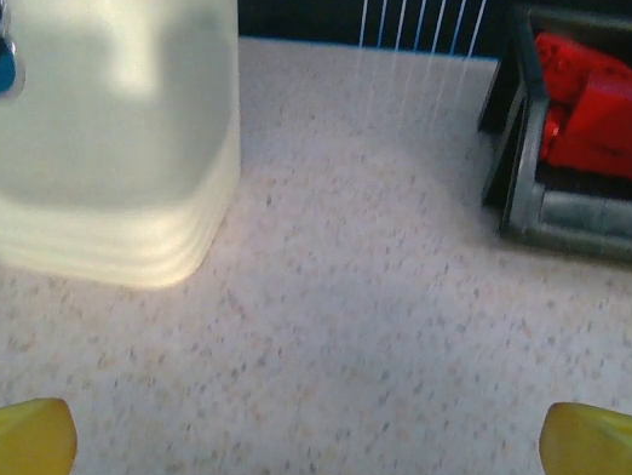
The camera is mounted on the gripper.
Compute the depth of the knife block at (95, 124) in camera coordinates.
Close to 16.4 cm.
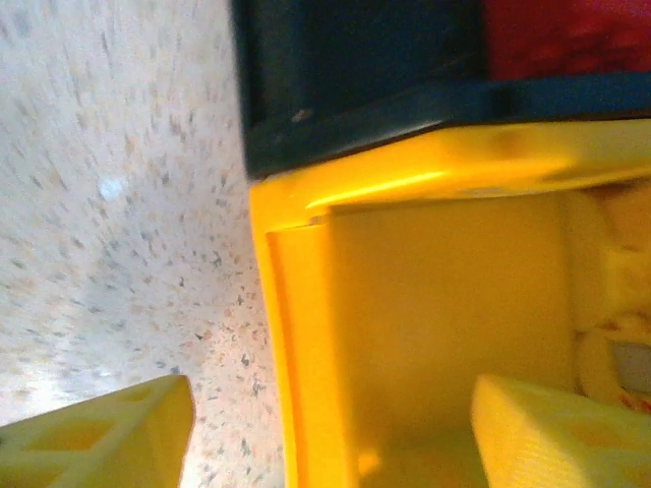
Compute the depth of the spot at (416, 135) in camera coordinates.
Close to 8.8 cm.
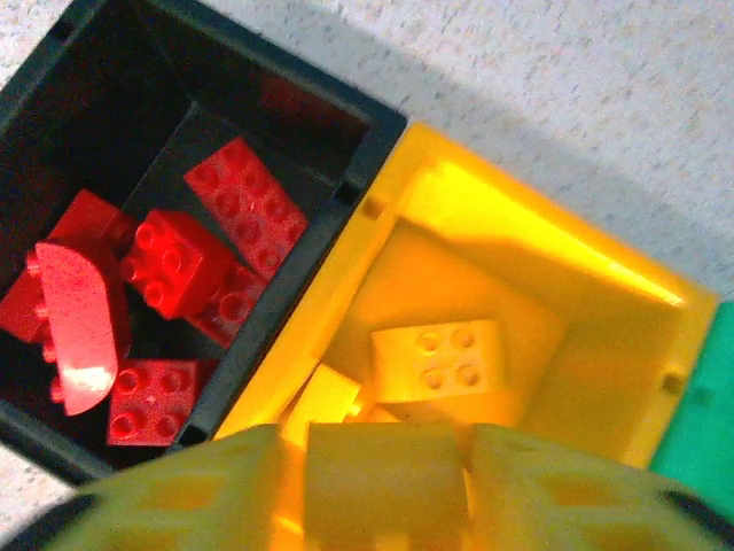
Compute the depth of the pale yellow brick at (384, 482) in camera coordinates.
Close to 8.3 cm.
